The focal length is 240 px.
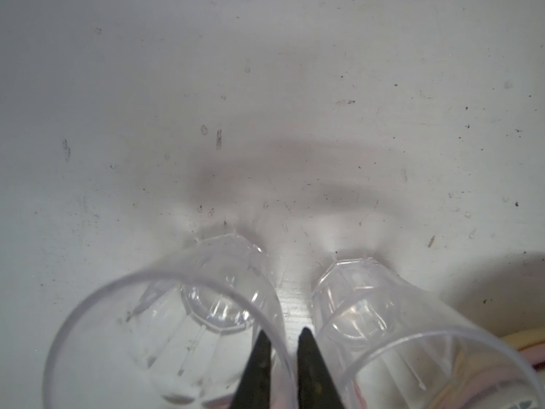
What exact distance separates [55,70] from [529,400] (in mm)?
326

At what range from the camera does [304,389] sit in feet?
0.227

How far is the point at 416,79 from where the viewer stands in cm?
15.1

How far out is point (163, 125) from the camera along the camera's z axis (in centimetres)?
16.0

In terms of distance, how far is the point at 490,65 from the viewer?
148mm

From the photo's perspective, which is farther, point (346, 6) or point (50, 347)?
point (50, 347)

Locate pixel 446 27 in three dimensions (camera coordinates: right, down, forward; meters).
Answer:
(0.109, -0.104, 0.146)

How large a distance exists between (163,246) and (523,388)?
223 mm

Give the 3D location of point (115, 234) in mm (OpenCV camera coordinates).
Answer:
(-105, 18, 171)

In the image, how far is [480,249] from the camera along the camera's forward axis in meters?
0.164

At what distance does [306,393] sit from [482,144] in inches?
7.02

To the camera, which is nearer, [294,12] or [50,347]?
[294,12]

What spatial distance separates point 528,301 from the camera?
167 mm

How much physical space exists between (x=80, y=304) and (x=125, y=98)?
135 mm

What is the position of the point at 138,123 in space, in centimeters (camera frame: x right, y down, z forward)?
(-8.5, -4.9, 16.1)

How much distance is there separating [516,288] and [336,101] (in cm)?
17.8

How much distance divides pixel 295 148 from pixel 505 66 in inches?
5.62

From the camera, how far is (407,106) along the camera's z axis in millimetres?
153

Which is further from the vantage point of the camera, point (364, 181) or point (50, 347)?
point (50, 347)

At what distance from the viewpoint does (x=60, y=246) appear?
17.4 centimetres

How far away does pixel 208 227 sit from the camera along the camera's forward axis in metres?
0.168
